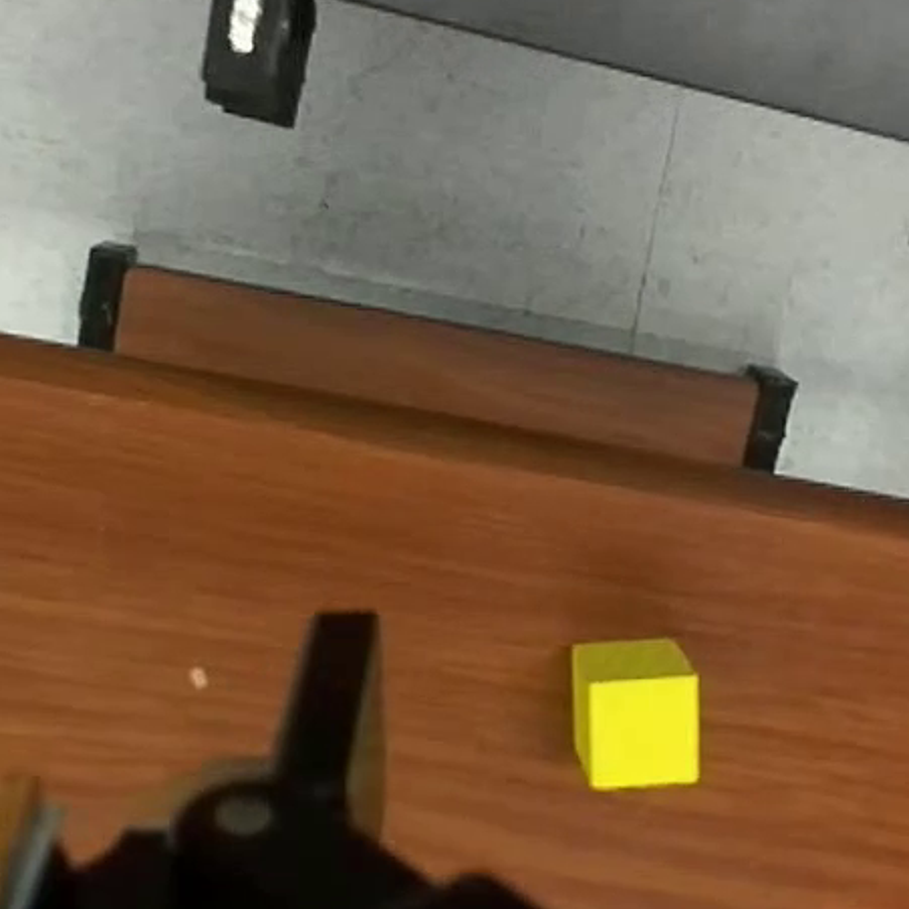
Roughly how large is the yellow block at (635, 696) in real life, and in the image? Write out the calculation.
Real size ≈ 4.0 cm
Opposite edges: (633, 642), (640, 787)
Size in the image = √((640 - 633)² + (787 - 642)²) = 145 px
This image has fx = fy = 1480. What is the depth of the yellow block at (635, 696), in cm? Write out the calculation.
Distance from the camera = focal length × real size / size in the image = 1480 × 4.0 / 145 = 40.8 cm
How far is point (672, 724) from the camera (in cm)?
40.3
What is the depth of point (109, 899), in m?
0.112
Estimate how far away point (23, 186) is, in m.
1.111
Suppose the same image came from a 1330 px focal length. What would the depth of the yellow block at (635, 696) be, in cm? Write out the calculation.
Distance from the camera = focal length × real size / size in the image = 1330 × 4.0 / 145 = 36.7 cm
